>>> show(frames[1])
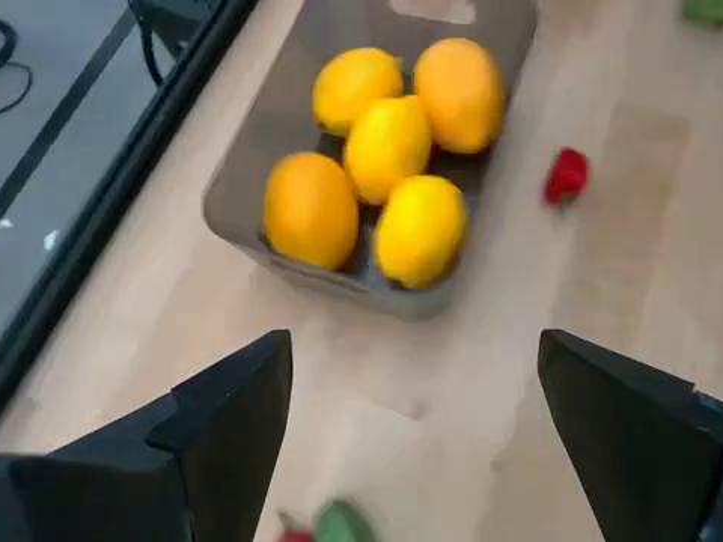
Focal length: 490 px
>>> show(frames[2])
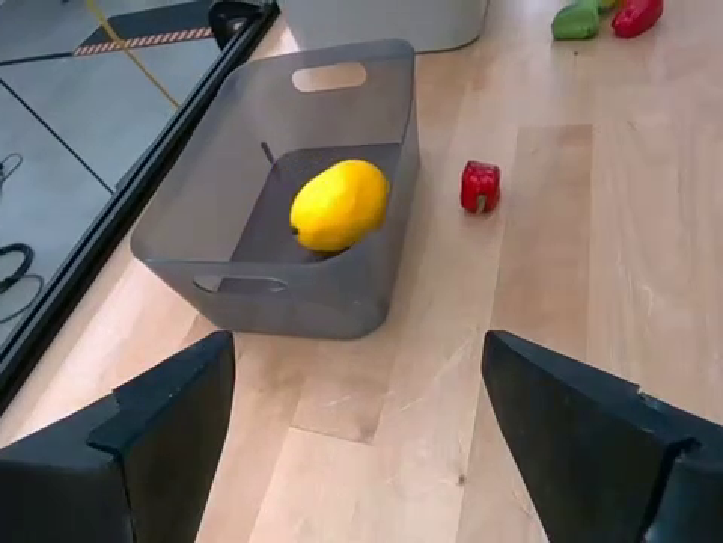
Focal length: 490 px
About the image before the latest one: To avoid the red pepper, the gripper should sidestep left.
